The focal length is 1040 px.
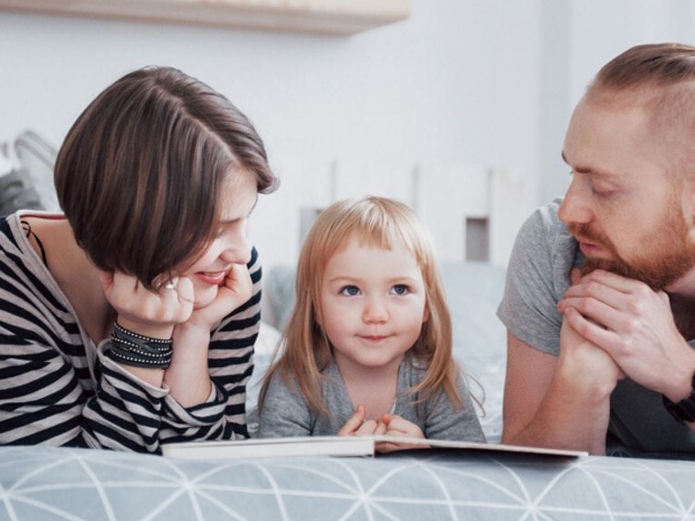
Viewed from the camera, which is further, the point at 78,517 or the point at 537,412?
the point at 537,412

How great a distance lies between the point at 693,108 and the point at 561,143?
1.72 meters

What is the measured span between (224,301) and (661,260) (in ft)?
1.71

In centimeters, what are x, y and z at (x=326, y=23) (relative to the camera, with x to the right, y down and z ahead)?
(-5, -60, 265)

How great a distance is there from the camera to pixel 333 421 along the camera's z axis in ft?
4.51

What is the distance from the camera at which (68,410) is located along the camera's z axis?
1.17 metres

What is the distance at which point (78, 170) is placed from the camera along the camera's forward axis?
1.05 meters

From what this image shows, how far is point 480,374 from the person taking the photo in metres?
1.95

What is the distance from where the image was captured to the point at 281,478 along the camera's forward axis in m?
0.87

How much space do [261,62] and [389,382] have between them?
59.1 inches

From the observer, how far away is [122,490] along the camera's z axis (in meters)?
0.82

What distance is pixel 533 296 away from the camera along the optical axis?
1362mm

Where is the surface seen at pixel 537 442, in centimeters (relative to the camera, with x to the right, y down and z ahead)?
(23, 22, 125)

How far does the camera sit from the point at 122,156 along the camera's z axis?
1029 millimetres

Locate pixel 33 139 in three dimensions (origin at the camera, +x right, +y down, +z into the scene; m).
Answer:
(-0.71, -0.27, 2.37)

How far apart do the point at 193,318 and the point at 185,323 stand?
0.01 m

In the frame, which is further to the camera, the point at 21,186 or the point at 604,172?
the point at 21,186

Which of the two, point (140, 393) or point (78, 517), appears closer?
point (78, 517)

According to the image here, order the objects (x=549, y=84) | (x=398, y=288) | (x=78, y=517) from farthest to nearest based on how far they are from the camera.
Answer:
1. (x=549, y=84)
2. (x=398, y=288)
3. (x=78, y=517)

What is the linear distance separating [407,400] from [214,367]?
0.27 metres

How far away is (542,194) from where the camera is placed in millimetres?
3031

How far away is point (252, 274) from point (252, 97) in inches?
57.5

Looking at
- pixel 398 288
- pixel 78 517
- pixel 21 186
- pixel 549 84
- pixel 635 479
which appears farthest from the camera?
pixel 549 84
